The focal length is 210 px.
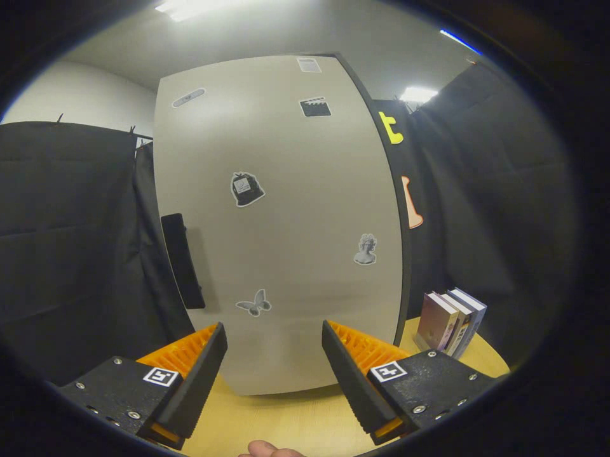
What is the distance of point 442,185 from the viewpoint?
0.885 meters

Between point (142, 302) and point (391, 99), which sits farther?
point (391, 99)

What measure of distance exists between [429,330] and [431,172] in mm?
877

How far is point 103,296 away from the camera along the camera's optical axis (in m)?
0.533

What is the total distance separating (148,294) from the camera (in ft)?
2.448

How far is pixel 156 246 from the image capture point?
805 mm

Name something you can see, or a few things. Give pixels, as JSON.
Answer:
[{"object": "table", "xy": [295, 425]}, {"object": "books", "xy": [450, 320]}]

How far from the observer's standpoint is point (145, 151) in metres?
0.928

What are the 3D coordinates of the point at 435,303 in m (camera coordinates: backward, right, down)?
(-0.429, 0.348, 0.213)

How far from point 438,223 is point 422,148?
18.62 inches

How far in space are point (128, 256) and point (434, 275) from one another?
4.978 ft

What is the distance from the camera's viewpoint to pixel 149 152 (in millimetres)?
935

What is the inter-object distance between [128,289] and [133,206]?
1.667 feet

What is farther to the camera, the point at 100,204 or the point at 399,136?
the point at 399,136

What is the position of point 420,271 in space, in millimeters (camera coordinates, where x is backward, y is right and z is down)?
(-882, 567, 230)

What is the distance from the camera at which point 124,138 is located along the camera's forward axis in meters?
0.795

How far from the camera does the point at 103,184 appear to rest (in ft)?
2.150
